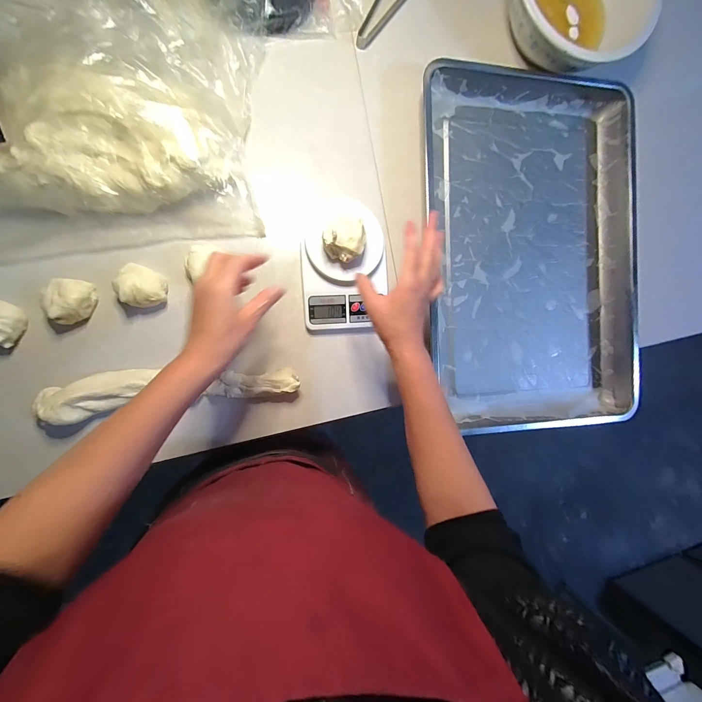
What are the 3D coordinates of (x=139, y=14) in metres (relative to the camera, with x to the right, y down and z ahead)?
(-0.284, -0.452, 0.419)

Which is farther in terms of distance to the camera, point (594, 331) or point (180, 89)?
point (594, 331)

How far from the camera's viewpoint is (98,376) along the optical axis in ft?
1.432

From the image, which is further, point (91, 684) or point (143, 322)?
point (143, 322)

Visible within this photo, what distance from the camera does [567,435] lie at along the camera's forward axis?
1658mm

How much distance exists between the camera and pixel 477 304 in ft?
1.842

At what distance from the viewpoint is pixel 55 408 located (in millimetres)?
415

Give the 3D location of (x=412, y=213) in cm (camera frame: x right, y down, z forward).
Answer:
(10.4, -23.1, 52.4)

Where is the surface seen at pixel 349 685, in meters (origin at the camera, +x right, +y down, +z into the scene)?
(-0.001, 0.151, 0.140)

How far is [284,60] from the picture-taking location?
49.8 cm

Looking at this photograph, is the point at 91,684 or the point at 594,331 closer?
the point at 91,684

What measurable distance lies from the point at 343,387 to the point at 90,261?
42.0 centimetres

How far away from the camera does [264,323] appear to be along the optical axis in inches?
19.49

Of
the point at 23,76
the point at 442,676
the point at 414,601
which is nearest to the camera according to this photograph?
the point at 442,676

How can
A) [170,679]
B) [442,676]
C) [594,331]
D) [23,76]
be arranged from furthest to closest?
1. [594,331]
2. [23,76]
3. [442,676]
4. [170,679]

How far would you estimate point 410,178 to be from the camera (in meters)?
0.526

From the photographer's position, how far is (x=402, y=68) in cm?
52.7

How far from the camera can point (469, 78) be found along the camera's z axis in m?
0.518

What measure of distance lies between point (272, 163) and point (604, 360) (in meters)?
0.709

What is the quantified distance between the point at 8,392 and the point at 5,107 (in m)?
0.375

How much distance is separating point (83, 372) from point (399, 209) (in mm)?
555

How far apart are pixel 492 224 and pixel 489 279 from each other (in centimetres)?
9.8

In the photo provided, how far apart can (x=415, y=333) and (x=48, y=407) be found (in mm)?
492
